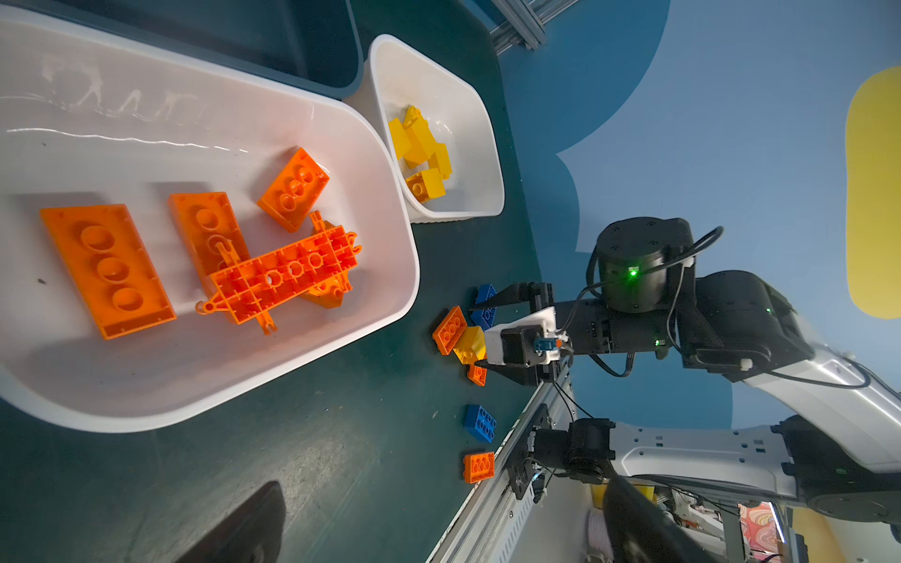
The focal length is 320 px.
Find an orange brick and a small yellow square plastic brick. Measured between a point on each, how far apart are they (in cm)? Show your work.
Orange brick: pixel (101, 249), depth ≈ 16.7 cm
Small yellow square plastic brick: pixel (470, 350), depth ≈ 43.0 cm
Gap across the image ≈ 23.4 cm
Depth gap = 43.0 - 16.7 = 26.3 cm
Total distance = √(gap across the image² + depth gap²) = √(23.4² + 26.3²) = 35.2 cm
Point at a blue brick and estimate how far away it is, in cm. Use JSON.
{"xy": [480, 423], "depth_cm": 43.1}
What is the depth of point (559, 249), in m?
0.76
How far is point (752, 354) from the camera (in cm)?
25.4
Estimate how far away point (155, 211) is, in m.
0.19
